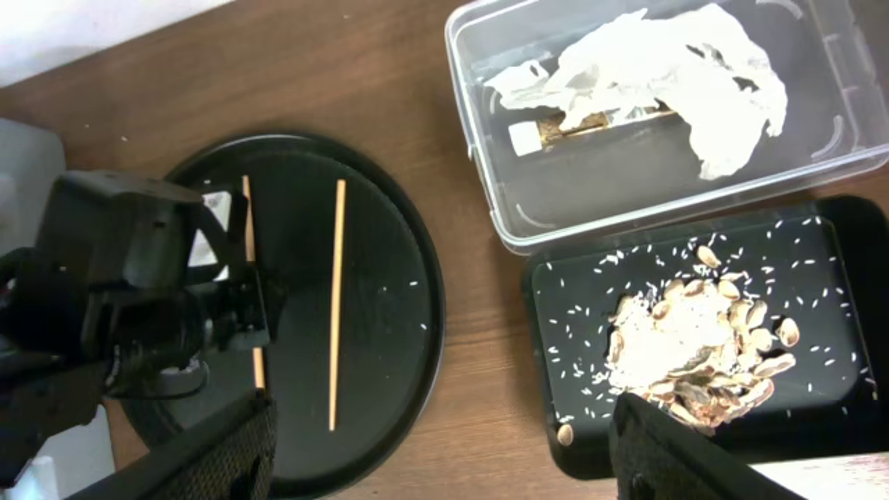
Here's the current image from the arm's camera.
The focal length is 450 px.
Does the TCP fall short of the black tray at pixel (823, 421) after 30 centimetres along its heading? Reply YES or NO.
NO

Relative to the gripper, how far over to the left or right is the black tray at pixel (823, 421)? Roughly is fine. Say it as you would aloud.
right thirty centimetres

